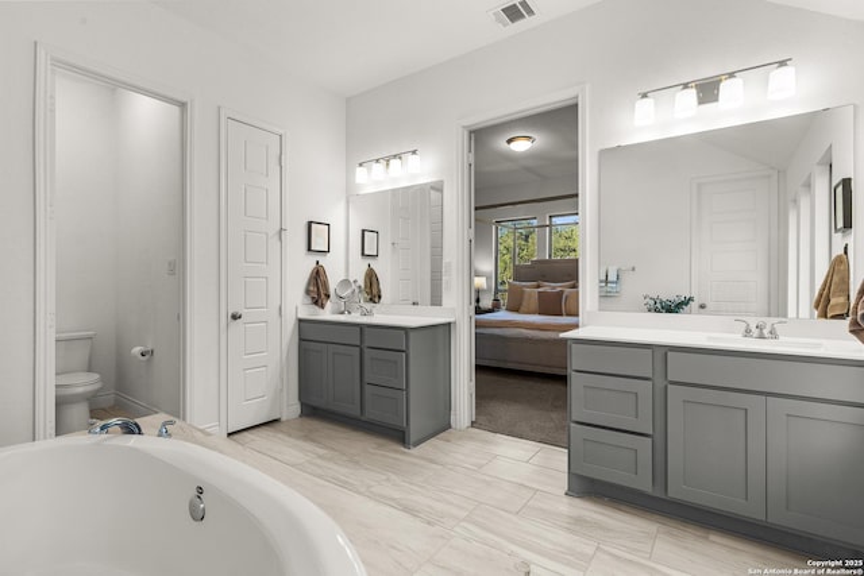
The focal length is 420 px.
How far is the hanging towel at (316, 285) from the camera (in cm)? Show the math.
Opposite edges: (323, 265), (312, 304)
Actual size ≈ 35.1 cm
Size in pixels = √((323 − 312)² + (304 − 265)²) = 41 px
Depth = focal length × actual size ÷ size in pixels = 420 × 35.1 ÷ 41 = 359.6 cm
